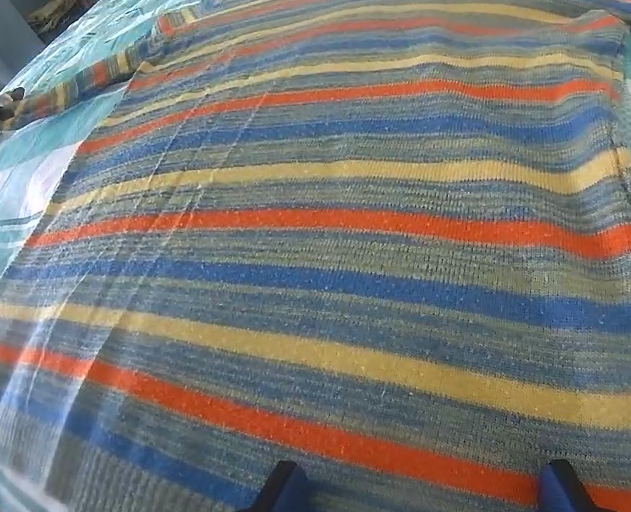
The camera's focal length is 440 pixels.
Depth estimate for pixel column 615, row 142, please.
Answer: 13.6 cm.
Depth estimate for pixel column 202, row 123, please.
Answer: 24.0 cm.
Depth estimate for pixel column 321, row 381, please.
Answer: 12.5 cm.
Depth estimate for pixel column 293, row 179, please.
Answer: 18.2 cm.
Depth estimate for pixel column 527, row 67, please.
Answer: 17.9 cm.
